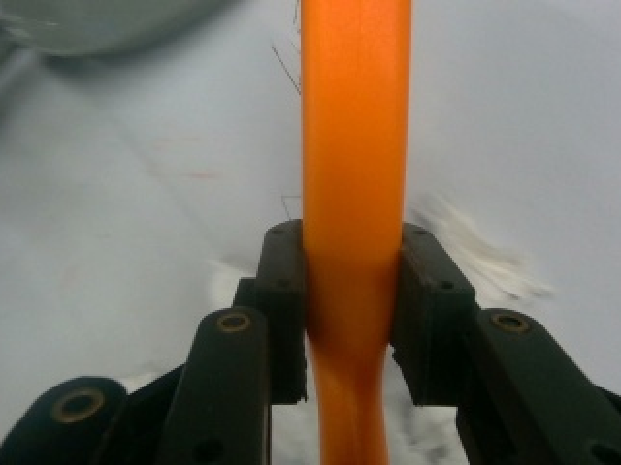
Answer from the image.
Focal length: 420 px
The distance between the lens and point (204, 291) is 22 centimetres.
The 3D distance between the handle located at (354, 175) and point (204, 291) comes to 16 centimetres.
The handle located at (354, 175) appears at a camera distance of 8 centimetres.
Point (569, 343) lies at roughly 17 centimetres from the camera.
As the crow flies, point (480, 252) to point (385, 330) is 11 centimetres.
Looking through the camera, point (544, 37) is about 20 centimetres away.
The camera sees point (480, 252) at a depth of 19 centimetres.
